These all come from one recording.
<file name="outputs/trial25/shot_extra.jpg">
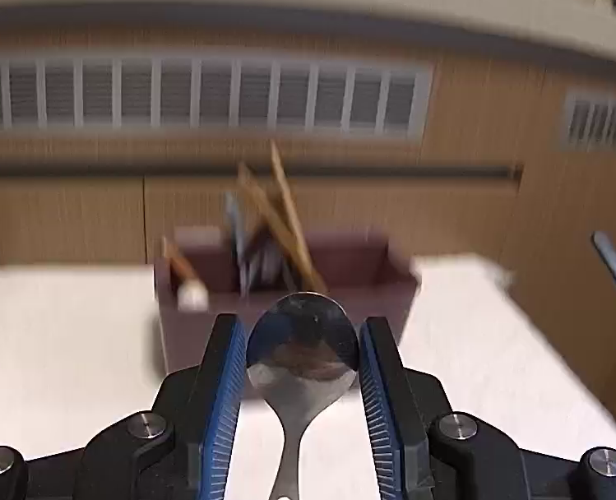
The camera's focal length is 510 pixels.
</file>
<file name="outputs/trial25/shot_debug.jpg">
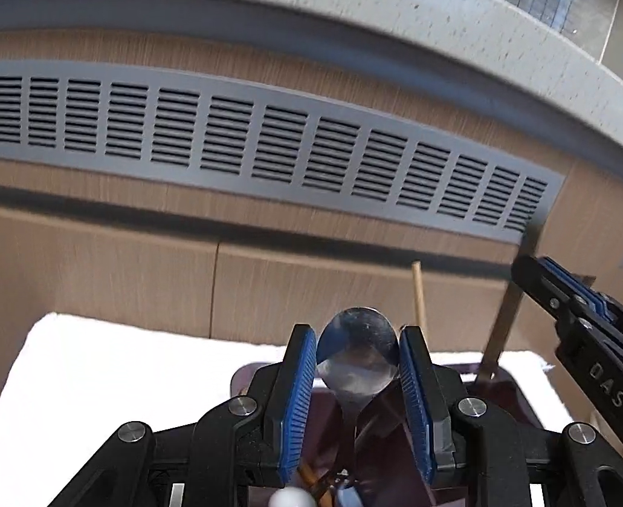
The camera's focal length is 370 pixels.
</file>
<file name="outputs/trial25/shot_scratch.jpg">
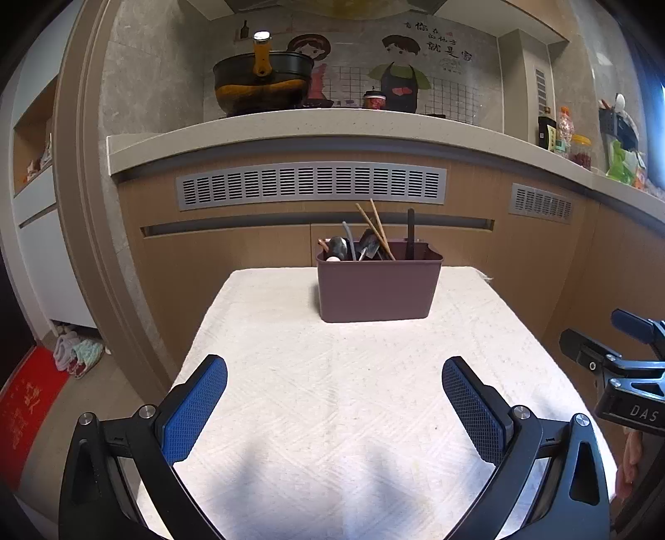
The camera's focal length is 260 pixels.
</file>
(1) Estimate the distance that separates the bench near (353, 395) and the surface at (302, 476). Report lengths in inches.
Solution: 4.5 inches
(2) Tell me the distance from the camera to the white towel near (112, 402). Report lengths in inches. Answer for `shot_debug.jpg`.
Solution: 9.7 inches
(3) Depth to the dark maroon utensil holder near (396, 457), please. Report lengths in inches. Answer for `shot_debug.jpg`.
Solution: 7.6 inches
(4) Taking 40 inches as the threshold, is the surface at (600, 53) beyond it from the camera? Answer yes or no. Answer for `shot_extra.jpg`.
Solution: No
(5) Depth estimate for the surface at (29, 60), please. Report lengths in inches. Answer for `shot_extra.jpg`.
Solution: 15.5 inches
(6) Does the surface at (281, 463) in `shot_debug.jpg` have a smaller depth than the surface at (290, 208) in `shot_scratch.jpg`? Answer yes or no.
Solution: Yes
